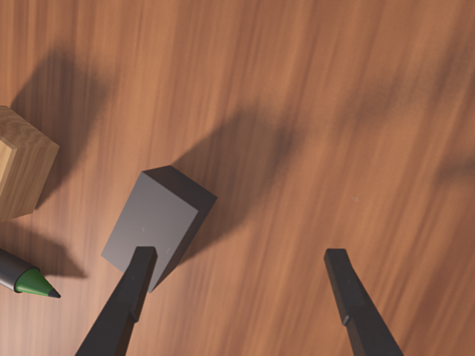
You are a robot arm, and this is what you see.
<question>How far sideways must you move the gripper to be aligned with the block located at (159,220) in centimetres?</question>
<answer>left by 3.9 cm</answer>
<question>What is the Euclidean distance from the gripper fingertips to the spot at (288,116) in centimetres?</question>
<answer>6.8 cm</answer>
<question>The spot at (197,278) closer than 2.6 cm to the fingertips? Write 1 for yes and 0 for no.</question>
<answer>0</answer>
<question>Measure how far the spot at (7,42) is from the gripper's fingertips. Measure in centimetres.</question>
<answer>19.5 cm</answer>
<question>How deep is the block located at (159,220) relative to the fingertips, in the gripper's pointing direction in centimetres?</question>
<answer>1.9 cm</answer>
